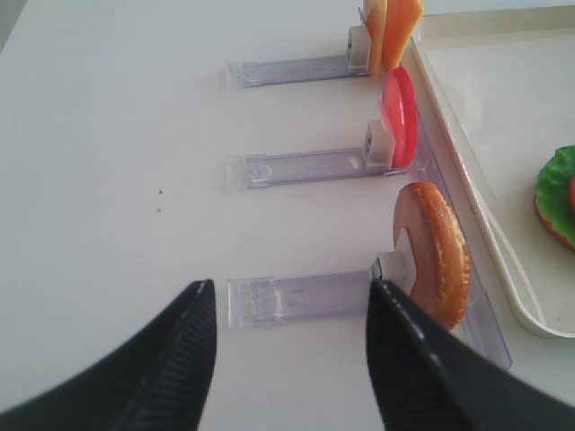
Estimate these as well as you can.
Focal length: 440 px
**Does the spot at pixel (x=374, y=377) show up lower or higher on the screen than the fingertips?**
Lower.

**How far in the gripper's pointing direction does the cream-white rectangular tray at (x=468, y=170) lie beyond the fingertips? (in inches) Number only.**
10.6

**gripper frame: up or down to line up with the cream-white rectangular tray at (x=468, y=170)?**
down

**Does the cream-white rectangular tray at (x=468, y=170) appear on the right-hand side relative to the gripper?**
Yep.

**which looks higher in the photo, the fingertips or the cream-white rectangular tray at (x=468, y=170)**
The cream-white rectangular tray at (x=468, y=170).

